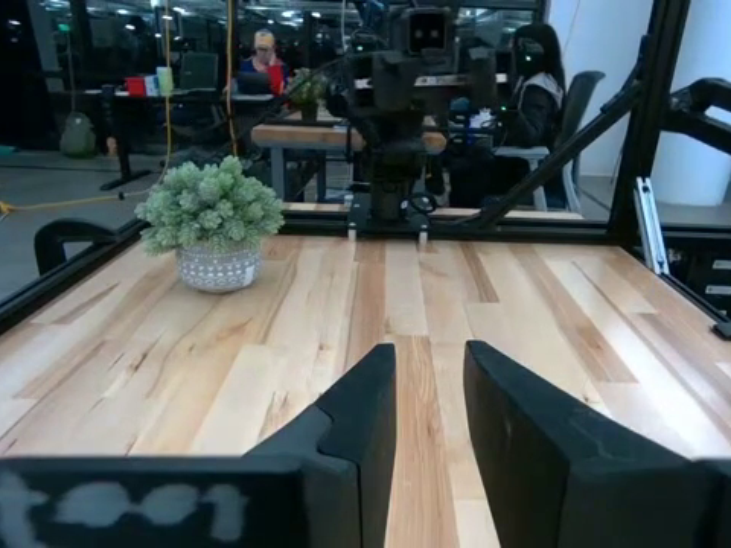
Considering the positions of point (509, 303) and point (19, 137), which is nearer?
point (509, 303)

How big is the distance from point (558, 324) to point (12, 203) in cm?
437.3

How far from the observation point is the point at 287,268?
643 millimetres

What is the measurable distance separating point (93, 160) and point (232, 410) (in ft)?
18.113

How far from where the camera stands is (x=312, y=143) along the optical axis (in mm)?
1953

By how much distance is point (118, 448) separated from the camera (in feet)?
1.122

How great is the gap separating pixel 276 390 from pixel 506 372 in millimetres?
340

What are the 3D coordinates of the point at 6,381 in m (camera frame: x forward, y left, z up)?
(0.412, 0.292, -0.088)

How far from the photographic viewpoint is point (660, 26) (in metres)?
0.638

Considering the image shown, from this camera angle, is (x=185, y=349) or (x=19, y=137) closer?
(x=185, y=349)

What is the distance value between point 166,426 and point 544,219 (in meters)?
0.644

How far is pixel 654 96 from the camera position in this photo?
668 mm

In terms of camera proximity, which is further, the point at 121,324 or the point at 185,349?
the point at 121,324

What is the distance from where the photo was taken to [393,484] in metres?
0.313

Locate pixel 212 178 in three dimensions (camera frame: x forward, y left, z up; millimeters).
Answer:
(524, 159, 99)

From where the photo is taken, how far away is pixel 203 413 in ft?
1.235

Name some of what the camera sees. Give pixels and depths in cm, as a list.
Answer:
- table [430,411]: 37.9 cm

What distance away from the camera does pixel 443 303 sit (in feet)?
1.835
